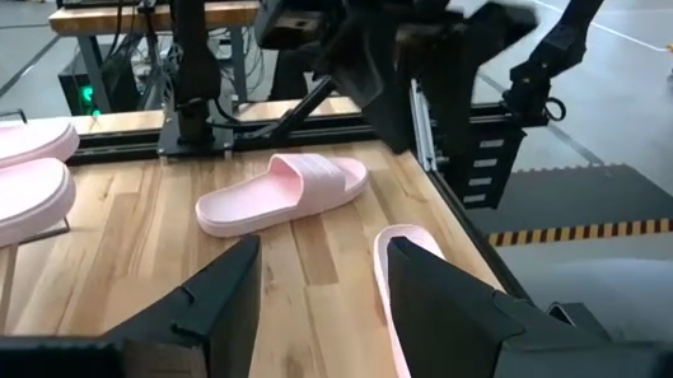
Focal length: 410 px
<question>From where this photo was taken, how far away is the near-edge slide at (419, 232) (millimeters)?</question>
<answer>Maybe 505 mm.</answer>
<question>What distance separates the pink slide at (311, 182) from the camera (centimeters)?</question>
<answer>I'd estimate 55.5 cm.</answer>
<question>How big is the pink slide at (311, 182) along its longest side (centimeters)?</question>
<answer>About 25.8 cm, I think.</answer>
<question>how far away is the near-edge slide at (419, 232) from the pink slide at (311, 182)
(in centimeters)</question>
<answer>I'd say 15.3 cm.</answer>
